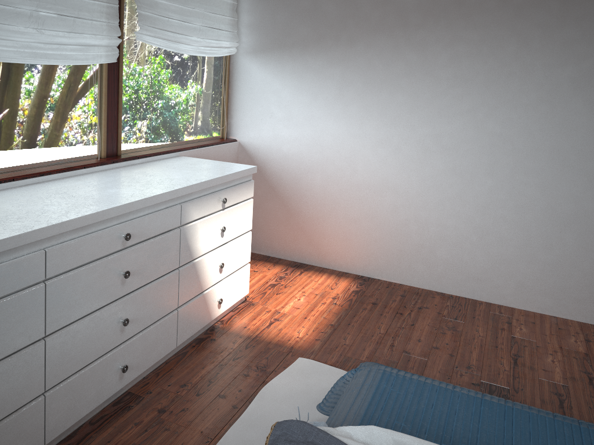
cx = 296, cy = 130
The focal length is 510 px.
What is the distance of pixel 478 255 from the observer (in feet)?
11.3

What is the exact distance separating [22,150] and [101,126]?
0.52m

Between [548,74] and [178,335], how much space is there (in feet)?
8.76

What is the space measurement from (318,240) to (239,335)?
1.24 meters

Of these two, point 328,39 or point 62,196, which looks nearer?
point 62,196

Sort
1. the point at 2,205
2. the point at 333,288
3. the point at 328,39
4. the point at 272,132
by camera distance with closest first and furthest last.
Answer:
the point at 2,205 → the point at 333,288 → the point at 328,39 → the point at 272,132

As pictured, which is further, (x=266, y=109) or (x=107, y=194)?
(x=266, y=109)

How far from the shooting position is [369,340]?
2.85 m

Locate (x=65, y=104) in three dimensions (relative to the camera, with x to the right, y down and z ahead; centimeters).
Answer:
(-122, -14, 267)

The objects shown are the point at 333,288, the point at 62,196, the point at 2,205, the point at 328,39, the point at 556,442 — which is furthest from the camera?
the point at 328,39

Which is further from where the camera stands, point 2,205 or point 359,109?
point 359,109

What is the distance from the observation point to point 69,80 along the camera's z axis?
8.78ft

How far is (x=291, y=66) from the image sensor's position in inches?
154

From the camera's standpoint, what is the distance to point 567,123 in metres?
3.18

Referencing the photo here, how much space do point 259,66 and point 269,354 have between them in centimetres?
218

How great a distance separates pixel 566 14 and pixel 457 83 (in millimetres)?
762

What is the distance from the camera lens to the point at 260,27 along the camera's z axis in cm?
399

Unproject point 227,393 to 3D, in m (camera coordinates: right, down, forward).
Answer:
(-0.32, 1.20, 2.30)

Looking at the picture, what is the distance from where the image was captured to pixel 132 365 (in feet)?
7.39

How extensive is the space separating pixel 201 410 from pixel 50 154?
1449 mm

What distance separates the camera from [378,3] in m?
3.60

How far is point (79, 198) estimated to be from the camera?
7.09 ft

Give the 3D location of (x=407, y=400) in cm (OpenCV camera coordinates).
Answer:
(40, 98, 184)
